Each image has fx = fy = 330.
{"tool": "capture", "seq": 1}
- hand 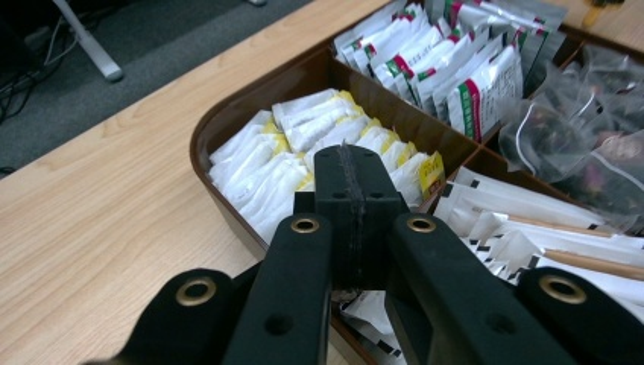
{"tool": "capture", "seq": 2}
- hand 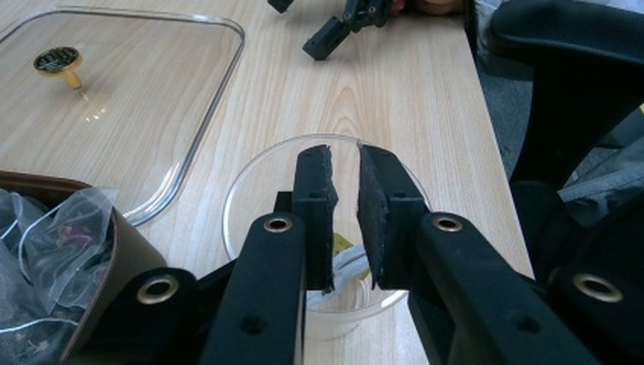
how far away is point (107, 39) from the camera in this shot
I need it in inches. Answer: Approximately 13.1 inches.
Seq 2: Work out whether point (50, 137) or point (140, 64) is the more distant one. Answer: Point (140, 64).
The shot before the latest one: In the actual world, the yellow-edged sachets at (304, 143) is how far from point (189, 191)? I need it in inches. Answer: Approximately 3.7 inches.
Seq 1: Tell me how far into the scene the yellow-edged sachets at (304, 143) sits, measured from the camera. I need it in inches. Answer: Approximately 8.7 inches.
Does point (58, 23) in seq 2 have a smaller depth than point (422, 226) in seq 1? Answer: No.
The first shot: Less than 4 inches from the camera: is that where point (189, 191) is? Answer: No.
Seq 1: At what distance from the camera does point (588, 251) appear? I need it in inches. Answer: Approximately 5.8 inches.
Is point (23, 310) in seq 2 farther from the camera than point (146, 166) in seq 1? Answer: No.
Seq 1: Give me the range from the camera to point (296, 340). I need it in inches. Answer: Approximately 1.9 inches.
